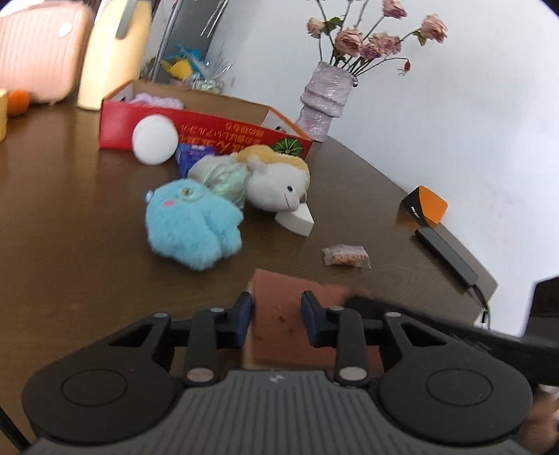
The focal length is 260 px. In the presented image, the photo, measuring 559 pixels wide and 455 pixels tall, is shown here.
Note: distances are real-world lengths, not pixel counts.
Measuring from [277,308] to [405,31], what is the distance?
0.997m

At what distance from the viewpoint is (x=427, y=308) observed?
0.909 feet

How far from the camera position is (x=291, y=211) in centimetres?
27.7

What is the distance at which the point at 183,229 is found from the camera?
0.610 feet

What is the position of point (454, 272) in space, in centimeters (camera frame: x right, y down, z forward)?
(31.3, 6.9, 38.3)

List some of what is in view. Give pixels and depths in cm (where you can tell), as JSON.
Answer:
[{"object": "red box", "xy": [210, 131], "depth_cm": 34.1}, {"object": "brown sponge", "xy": [280, 315]}]

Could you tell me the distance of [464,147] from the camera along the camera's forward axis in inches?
21.79

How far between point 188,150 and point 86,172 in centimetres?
13.6

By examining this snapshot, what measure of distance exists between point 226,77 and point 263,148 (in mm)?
2040

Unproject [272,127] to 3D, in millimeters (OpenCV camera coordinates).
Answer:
(-12, -232, 542)

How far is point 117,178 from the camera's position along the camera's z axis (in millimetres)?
256

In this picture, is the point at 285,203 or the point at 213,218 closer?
the point at 213,218

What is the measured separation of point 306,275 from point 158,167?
22.8cm

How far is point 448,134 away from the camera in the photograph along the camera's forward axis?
588 millimetres

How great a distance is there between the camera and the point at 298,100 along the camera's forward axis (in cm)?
116.9

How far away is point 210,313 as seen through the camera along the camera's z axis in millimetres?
95

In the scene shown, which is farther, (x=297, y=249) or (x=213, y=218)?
(x=297, y=249)

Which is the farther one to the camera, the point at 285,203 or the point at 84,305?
the point at 285,203
